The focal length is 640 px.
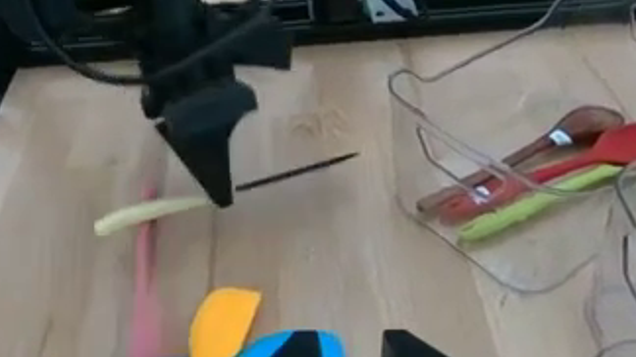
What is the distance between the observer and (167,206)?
517 mm

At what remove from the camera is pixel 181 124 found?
382 mm

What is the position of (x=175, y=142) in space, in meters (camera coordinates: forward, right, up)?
(0.443, -0.099, 0.024)

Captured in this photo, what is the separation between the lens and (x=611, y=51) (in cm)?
68.5

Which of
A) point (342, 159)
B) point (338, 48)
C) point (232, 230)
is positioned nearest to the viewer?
point (232, 230)

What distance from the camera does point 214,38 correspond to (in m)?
0.448

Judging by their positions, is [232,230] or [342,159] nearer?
[232,230]

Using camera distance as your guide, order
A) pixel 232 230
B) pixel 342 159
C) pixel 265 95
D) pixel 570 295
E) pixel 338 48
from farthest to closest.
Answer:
1. pixel 338 48
2. pixel 265 95
3. pixel 342 159
4. pixel 232 230
5. pixel 570 295

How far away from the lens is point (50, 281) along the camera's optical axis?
1.528 ft

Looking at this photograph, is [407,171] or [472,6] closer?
[407,171]

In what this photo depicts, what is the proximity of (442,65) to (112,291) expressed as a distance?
408mm

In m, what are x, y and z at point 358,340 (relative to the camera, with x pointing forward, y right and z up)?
(0.422, 0.027, -0.109)

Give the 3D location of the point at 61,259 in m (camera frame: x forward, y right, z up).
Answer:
(0.482, -0.199, -0.063)

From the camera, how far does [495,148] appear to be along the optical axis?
0.576 m

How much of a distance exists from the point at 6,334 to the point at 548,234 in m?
0.405

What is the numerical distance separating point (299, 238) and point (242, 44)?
0.151 m

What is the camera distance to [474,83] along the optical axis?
65.3cm

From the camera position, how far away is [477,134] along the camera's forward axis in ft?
1.943

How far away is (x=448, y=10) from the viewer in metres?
0.735

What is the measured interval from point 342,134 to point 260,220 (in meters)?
0.131

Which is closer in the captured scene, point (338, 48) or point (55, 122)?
point (55, 122)

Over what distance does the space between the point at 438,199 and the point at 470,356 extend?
14.2 cm

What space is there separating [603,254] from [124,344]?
353 mm
